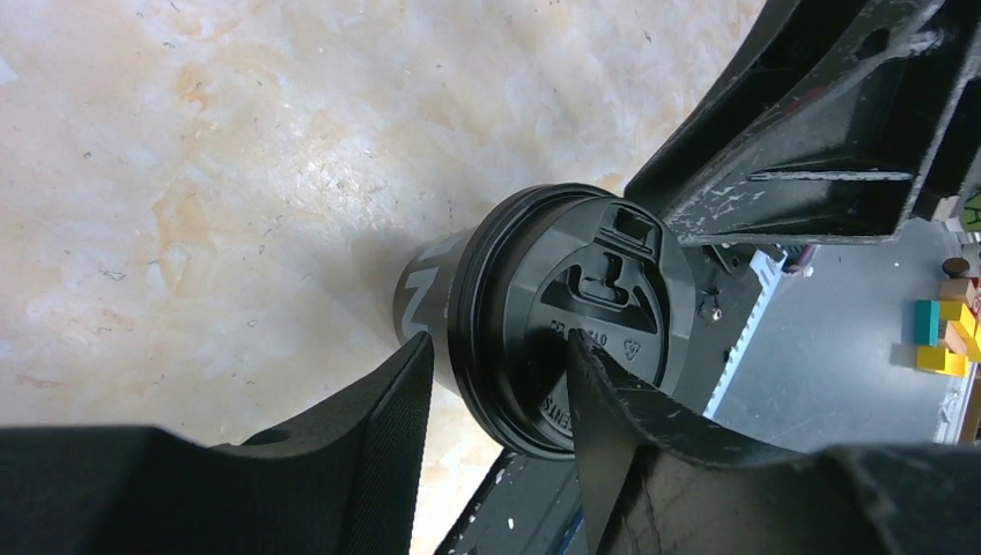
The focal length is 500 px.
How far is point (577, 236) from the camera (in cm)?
14.7
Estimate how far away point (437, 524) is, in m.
0.237
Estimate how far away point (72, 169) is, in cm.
16.3
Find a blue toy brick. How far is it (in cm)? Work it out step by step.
Position in the image: (928, 306)
Endpoints: (927, 300), (927, 345)
Size in the image = 345 - 300 = 45 px
Actual size ~ 5.0 cm
Distance from the camera = focal length * actual size / size in the image = 500 * 5.0 / 45 = 55.6 cm
